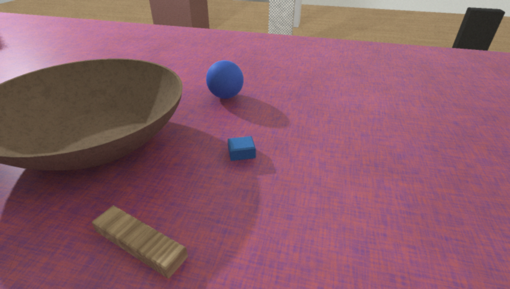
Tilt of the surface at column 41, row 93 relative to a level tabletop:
50 degrees
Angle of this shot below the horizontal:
36 degrees
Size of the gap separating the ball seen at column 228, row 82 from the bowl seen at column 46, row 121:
40 mm
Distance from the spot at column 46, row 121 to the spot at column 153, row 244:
182 mm
